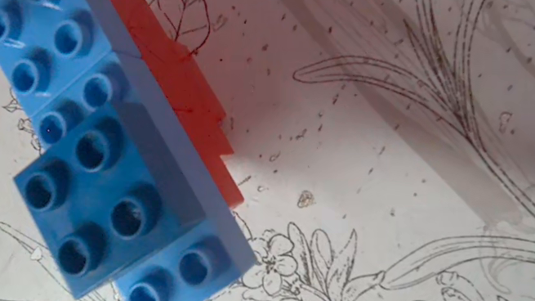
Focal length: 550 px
Would light from a torch held at the square blue lego at pixel [109, 196] have to travel right or left across the picture to reach the blue toy brick at pixel [190, 271]? right
If the square blue lego at pixel [109, 196] and the blue toy brick at pixel [190, 271] traded places in a tray, with the square blue lego at pixel [109, 196] moving to where the blue toy brick at pixel [190, 271] is, which way in the image would the square blue lego at pixel [109, 196] move, right or left? right
